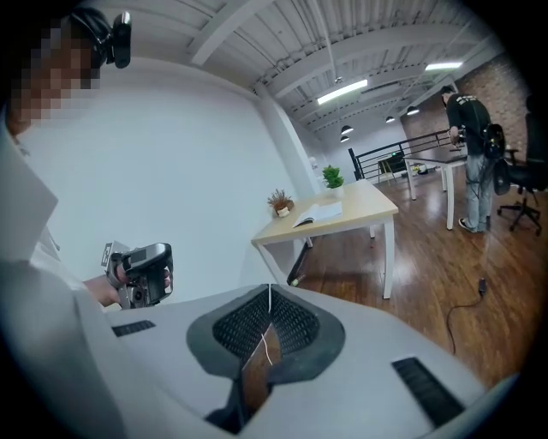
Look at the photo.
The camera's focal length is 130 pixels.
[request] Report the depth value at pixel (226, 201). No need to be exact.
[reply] About 97 centimetres from the camera.
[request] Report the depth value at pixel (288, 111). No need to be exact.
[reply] About 329 centimetres from the camera.
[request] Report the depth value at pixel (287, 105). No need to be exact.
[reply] About 292 centimetres from the camera.
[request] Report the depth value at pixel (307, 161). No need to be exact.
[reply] About 227 centimetres from the camera.
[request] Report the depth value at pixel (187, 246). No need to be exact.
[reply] About 67 centimetres from the camera.
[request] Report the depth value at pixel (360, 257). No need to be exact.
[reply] About 125 centimetres from the camera.
